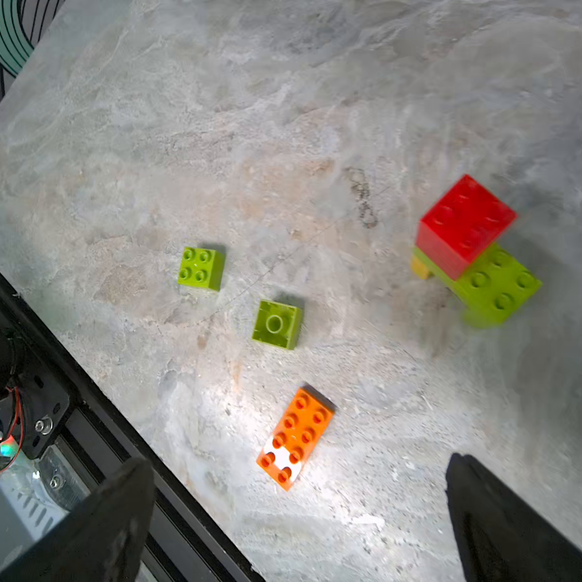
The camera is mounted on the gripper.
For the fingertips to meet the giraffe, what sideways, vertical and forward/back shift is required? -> Right 82 mm, up 35 mm, forward 84 mm
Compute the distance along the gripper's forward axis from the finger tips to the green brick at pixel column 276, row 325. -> Approx. 158 mm
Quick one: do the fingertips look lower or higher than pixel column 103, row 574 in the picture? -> Higher
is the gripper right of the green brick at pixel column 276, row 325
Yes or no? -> Yes
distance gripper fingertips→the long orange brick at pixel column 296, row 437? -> Approx. 162 mm
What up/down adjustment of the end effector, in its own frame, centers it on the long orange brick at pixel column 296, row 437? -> Down 117 mm
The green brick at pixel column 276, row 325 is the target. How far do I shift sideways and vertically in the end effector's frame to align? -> Left 15 mm, down 54 mm
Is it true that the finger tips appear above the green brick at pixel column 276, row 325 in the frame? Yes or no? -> No
